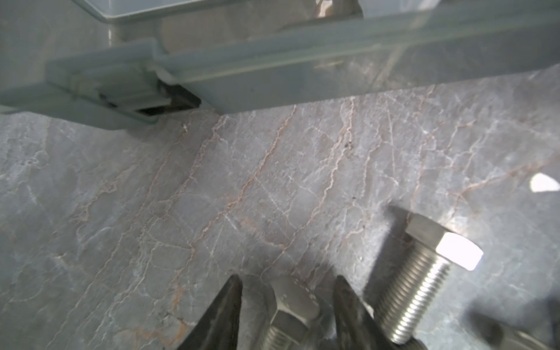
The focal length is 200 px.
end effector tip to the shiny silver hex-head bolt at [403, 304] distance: 5 cm
